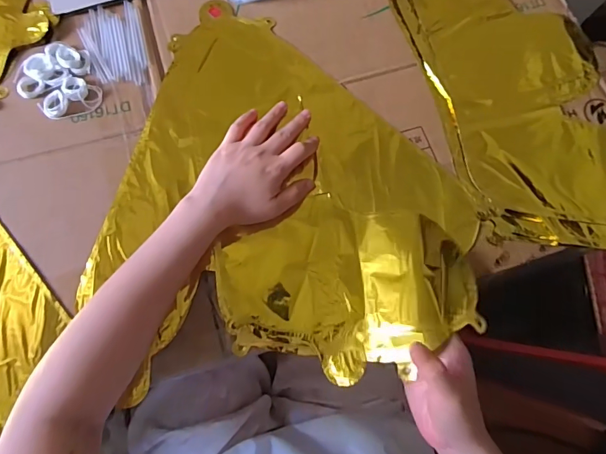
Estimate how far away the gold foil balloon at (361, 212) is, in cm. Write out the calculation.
Edges: (117, 186), (482, 325)
Actual size: about 40.4 cm
Apparent size = sqrt((482 - 117)^2 + (325 - 186)^2) = 391 px
Focal length: about 430 px
Depth = focal length * actual size / apparent size = 430 * 40.4 / 391 = 44.4 cm
